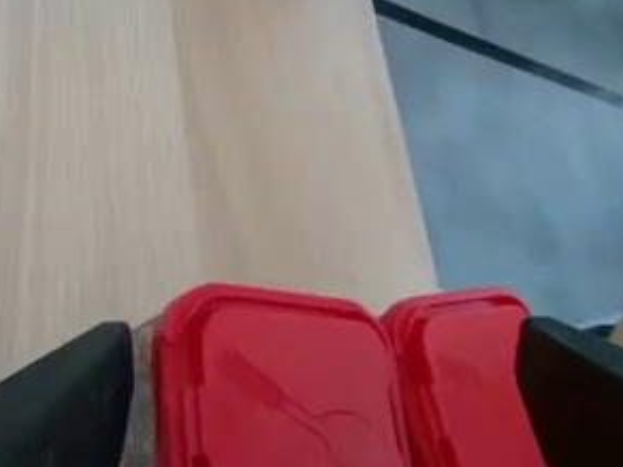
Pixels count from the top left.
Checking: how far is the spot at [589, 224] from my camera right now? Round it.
Approximately 93 inches.
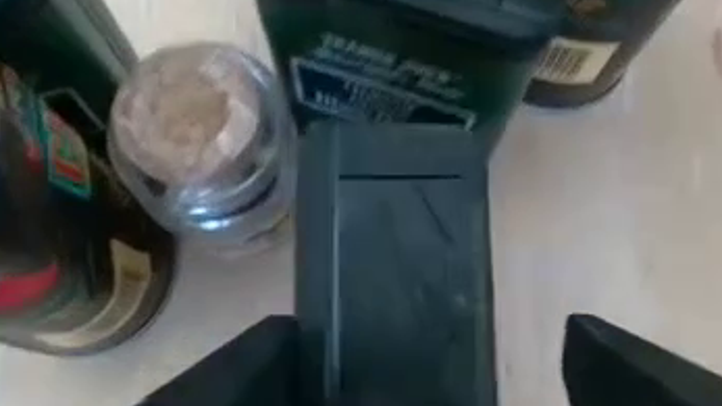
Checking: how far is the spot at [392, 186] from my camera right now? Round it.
Approximately 4 inches.
